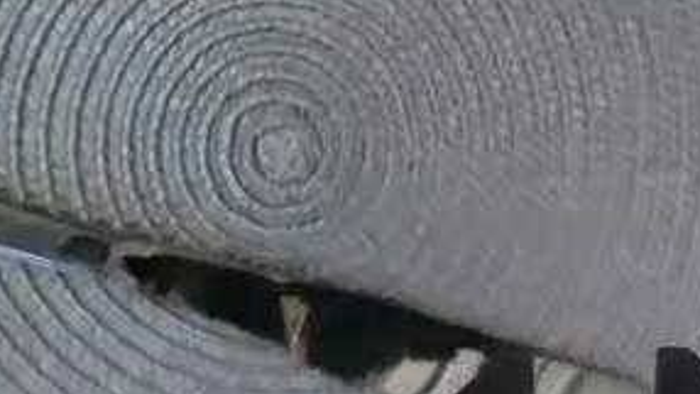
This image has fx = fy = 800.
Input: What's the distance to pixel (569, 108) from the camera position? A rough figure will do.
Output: 0.17 m
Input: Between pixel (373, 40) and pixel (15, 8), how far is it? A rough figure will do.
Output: 0.07 m
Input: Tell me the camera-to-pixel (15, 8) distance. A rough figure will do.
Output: 0.18 m
